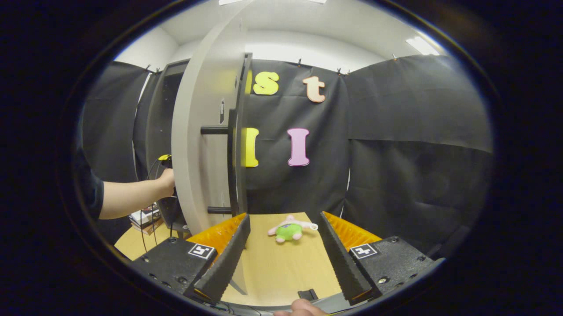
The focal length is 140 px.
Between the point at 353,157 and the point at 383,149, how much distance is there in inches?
10.25

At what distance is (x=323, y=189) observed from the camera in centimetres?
96.4

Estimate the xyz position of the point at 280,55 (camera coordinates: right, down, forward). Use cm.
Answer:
(-0.6, -99.2, 84.9)

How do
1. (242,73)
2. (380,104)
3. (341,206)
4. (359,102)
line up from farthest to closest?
(341,206), (359,102), (380,104), (242,73)

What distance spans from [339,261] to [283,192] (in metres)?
0.884

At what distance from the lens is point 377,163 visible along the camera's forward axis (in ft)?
2.436

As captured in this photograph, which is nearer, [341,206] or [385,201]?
[385,201]

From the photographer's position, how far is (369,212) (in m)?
0.773

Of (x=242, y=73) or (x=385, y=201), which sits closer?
(x=242, y=73)

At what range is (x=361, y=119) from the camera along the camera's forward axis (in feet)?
2.701

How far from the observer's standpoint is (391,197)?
2.078 ft

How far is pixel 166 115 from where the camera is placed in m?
0.563

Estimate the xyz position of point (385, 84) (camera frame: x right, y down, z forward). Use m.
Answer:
(0.655, -0.553, 0.572)

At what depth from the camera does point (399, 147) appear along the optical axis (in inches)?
23.16

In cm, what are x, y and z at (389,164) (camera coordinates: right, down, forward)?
(64.3, 2.1, 65.8)

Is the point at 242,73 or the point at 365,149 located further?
the point at 365,149

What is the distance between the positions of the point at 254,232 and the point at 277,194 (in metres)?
0.357

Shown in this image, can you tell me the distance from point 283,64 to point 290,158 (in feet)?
2.747

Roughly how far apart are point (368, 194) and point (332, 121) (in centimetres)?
63.0

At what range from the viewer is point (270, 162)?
0.904 meters

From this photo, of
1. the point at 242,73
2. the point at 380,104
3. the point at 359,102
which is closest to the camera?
the point at 242,73

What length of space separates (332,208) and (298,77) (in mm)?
1168

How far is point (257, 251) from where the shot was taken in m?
0.507
